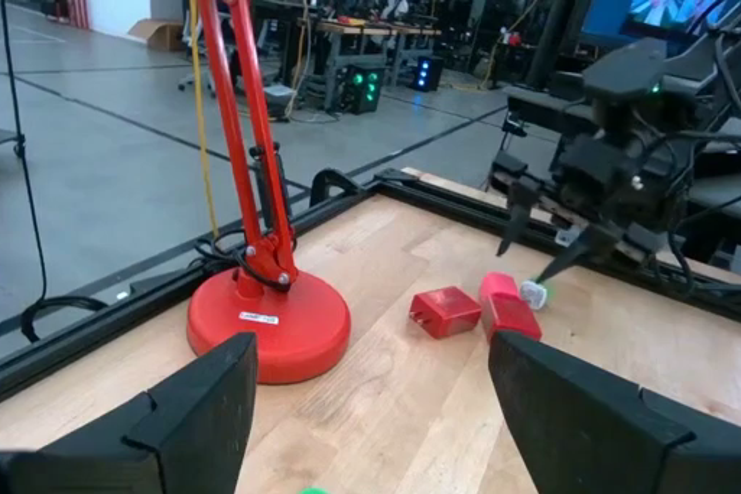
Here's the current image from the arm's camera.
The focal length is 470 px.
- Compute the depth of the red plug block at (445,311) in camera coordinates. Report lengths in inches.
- 17.7 inches
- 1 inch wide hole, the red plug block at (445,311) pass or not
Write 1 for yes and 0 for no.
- 0
